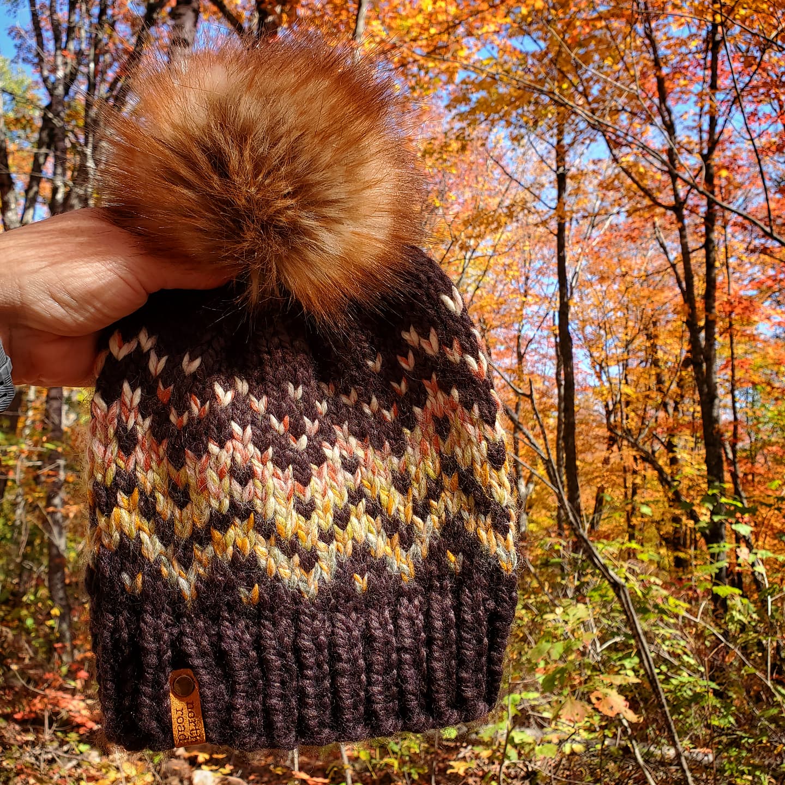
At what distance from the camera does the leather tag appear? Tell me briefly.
The camera is 323 millimetres from the leather tag.
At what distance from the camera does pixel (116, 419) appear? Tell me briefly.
The camera is 329 millimetres from pixel (116, 419).
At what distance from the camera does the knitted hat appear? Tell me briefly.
The camera is 354 millimetres from the knitted hat.
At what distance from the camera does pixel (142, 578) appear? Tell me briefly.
The camera is 322 millimetres from pixel (142, 578).
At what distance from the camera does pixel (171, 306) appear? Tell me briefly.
The camera is 351 millimetres from pixel (171, 306).
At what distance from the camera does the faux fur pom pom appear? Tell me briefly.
The camera is 317 millimetres from the faux fur pom pom.
